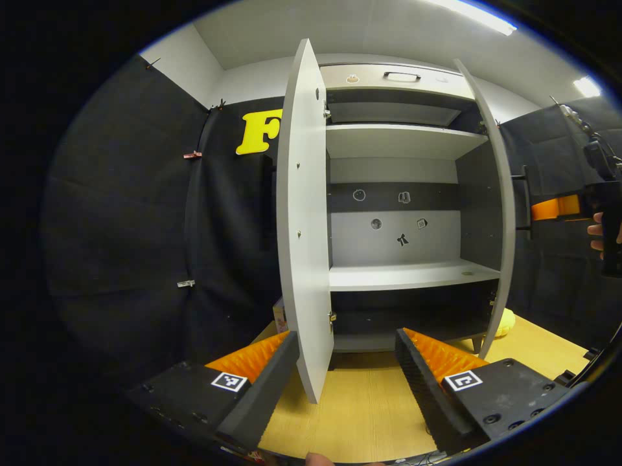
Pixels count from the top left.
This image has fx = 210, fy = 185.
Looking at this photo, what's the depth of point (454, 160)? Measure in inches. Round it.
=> 7 in.
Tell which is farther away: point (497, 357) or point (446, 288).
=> Point (446, 288).
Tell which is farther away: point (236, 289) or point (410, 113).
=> Point (236, 289).
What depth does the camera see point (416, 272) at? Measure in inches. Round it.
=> 6 in.
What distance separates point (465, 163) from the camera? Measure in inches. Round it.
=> 6 in.
